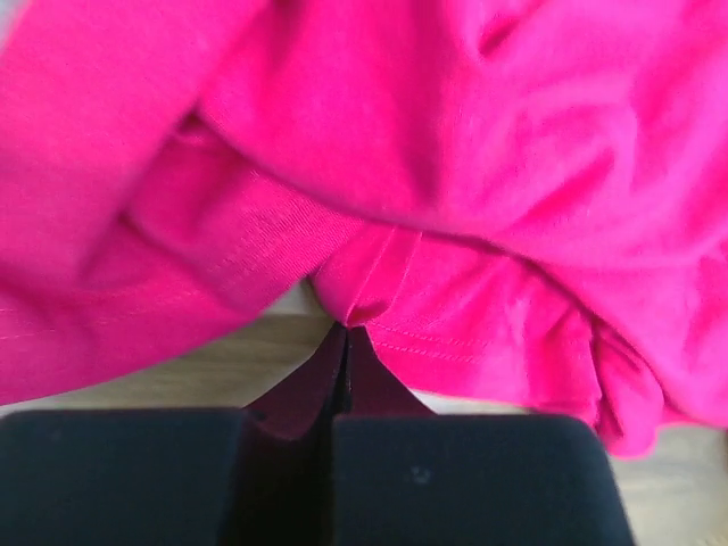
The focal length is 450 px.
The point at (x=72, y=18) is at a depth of 87mm.
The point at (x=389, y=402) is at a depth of 83mm.
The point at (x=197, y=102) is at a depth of 103mm.
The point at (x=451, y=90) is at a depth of 110mm.
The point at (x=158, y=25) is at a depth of 91mm.
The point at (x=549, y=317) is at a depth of 183mm.
